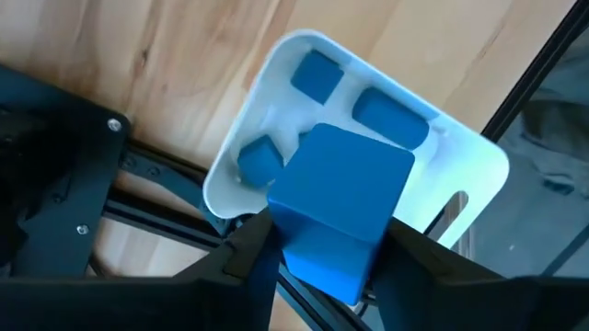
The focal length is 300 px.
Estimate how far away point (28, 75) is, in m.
0.23
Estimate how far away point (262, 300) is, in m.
0.07
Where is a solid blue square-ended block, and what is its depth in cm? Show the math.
Pixel: (317, 74)
Endpoints: (299, 64), (334, 87)
Size in pixels = √((334 - 299)² + (87 - 64)²) = 42 px
Real size ≈ 3.2 cm
Depth = focal length × real size / size in pixels = 300 × 3.2 / 42 = 22.9 cm
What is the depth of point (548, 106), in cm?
29.8
